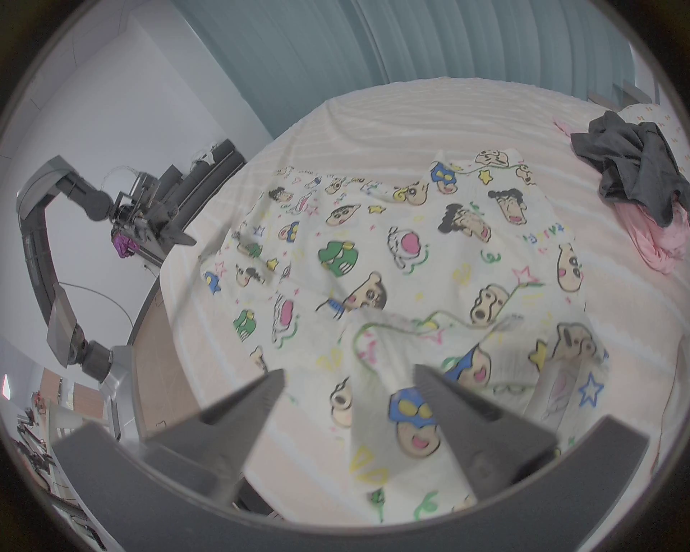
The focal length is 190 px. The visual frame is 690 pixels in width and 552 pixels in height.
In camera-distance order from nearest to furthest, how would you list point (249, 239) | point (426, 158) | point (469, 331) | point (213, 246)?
point (469, 331), point (426, 158), point (249, 239), point (213, 246)

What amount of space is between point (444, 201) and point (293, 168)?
36.3 cm

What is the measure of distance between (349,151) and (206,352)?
48.2cm

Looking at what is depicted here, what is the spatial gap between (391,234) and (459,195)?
0.098 metres

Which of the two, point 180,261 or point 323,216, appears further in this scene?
point 180,261

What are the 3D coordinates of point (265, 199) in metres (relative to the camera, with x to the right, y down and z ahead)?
(-0.166, -0.163, 0.362)

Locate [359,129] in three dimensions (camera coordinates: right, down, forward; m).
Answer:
(0.042, -0.407, 0.435)

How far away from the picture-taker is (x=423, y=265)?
16.9 centimetres

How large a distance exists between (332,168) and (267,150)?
618mm

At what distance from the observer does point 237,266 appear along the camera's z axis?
0.261 m

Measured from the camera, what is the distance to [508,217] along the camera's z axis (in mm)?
155

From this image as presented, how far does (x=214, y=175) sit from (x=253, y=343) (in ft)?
7.358

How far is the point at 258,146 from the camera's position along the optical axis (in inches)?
72.18

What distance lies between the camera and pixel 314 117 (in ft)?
2.493

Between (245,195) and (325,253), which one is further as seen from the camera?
(245,195)

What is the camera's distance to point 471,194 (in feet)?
0.604

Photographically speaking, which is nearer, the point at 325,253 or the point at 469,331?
the point at 469,331

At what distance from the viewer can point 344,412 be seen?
0.414ft

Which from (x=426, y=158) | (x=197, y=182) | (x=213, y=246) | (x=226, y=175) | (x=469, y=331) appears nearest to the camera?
(x=469, y=331)

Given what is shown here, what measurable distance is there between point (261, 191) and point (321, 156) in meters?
0.183

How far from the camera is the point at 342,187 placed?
295 millimetres

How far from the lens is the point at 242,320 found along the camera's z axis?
217 millimetres

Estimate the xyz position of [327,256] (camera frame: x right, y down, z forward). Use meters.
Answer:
(-0.020, -0.023, 0.221)
